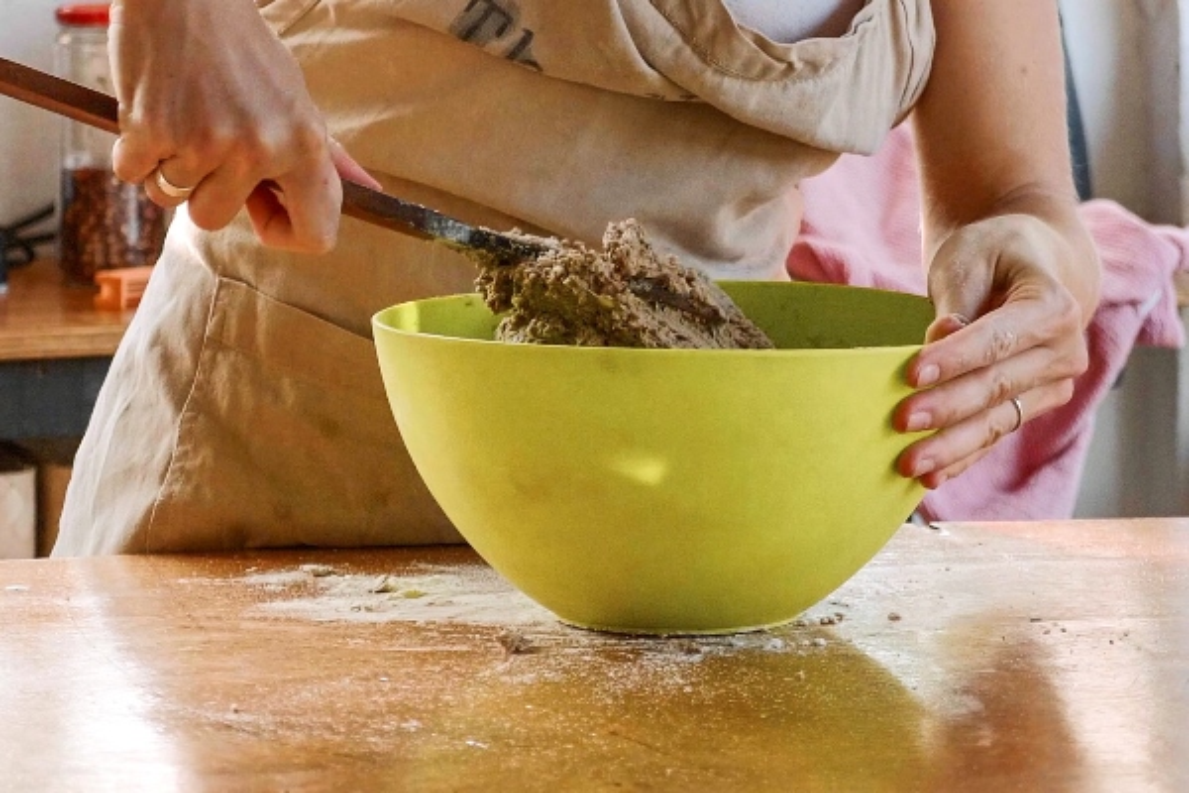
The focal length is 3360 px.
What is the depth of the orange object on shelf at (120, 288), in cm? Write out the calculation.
Opposite edges: (94, 278), (150, 278)
Real span ≈ 5.5 cm
Span in pixels = 150 − 94 = 56 px
Depth = focal length × real span / span in pixels = 3360 × 5.5 / 56 = 330.0 cm
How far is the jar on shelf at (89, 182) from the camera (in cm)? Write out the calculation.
Opposite edges: (83, 1), (90, 283)
Real span ≈ 30.4 cm
Span in pixels = √((90 − 83)² + (283 − 1)²) = 282 px
Depth = focal length × real span / span in pixels = 3360 × 30.4 / 282 = 362.2 cm
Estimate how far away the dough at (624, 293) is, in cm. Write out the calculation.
Opposite edges: (476, 281), (773, 344)
Real span ≈ 15.4 cm
Span in pixels = √((773 − 476)² + (344 − 281)²) = 304 px
Depth = focal length × real span / span in pixels = 3360 × 15.4 / 304 = 170.2 cm
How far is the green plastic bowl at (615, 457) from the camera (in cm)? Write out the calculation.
Opposite edges: (375, 352), (929, 324)
Real span ≈ 27.0 cm
Span in pixels = √((929 − 375)² + (352 − 324)²) = 555 px
Depth = focal length × real span / span in pixels = 3360 × 27.0 / 555 = 163.5 cm
